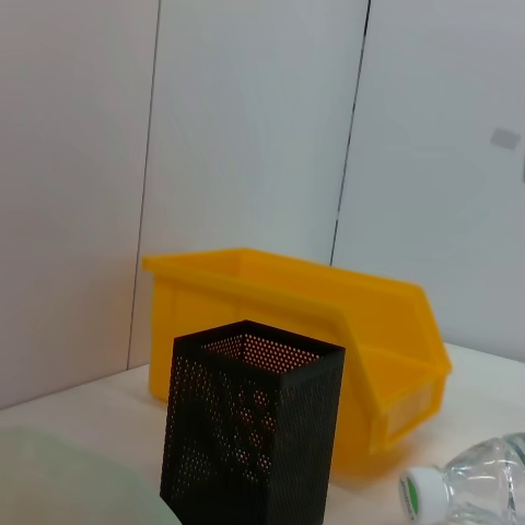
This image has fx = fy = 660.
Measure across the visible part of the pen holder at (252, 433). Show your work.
Real size: about 9.4 cm
Edges: (166, 417), (333, 434)
Size in pixels = sqrt((333 - 166)^2 + (434 - 417)^2) = 168 px
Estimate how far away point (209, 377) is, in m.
0.347
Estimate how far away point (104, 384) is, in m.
0.572
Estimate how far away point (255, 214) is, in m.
0.743
